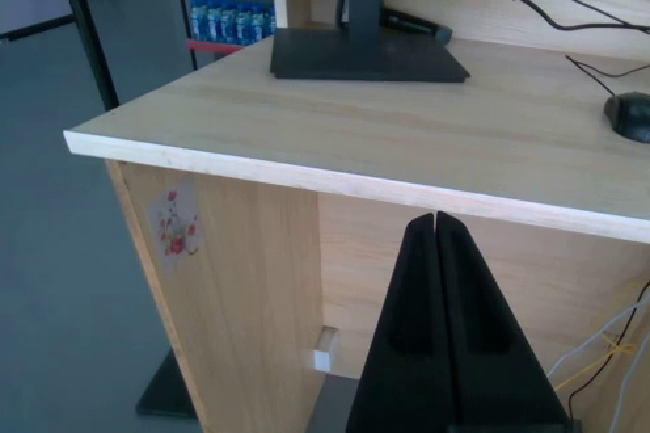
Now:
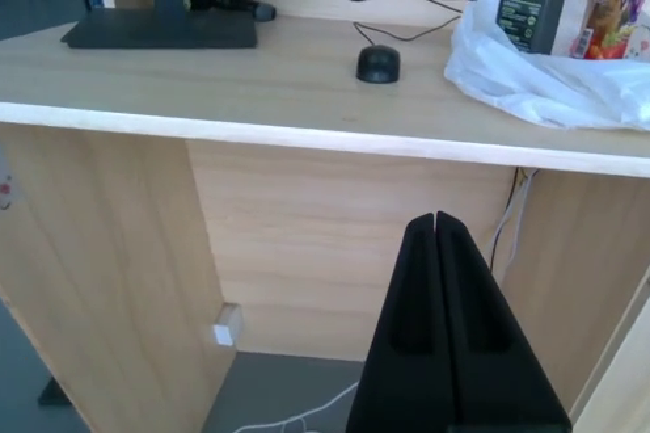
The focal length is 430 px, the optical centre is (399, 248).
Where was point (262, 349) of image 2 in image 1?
[350, 373]
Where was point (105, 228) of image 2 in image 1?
[257, 267]
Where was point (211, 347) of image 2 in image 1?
[309, 372]
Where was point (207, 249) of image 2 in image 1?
[319, 274]
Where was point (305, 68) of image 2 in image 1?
[546, 116]
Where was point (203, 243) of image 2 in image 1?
[317, 268]
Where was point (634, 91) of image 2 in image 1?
out of view
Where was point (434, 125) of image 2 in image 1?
out of view
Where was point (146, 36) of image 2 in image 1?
[346, 64]
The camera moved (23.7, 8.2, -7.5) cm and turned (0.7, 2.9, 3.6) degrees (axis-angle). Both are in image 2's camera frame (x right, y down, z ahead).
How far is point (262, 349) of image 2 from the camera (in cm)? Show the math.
In image 1: (350, 373)
Lens distortion: small
Corrected for the turn = (350, 373) rotated by (-0.7, -2.9, -3.6) degrees = (336, 383)
Shift in x = 336 - 262 = 74 px
Pixels from centre = 336 - 399 = -63 px
Depth = (focal length · move right - pixels from centre · move ahead) / shift = (430 · 23.7 - (-63) · (-7.5)) / 74 = (10191 - 472.5) / 74 = 9718.5 / 74 = 131.3 cm
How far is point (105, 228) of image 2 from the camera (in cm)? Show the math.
In image 1: (257, 267)
Lens distortion: small
Corrected for the turn = (257, 267) rotated by (-0.7, -2.9, -3.6) degrees = (234, 282)
Shift in x = 234 - 105 = 129 px
Pixels from centre = 234 - 399 = -165 px
Depth = (focal length · move right - pixels from centre · move ahead) / shift = (430 · 23.7 - (-165) · (-7.5)) / 129 = (10191 - 1237.5) / 129 = 8953.5 / 129 = 69.4 cm
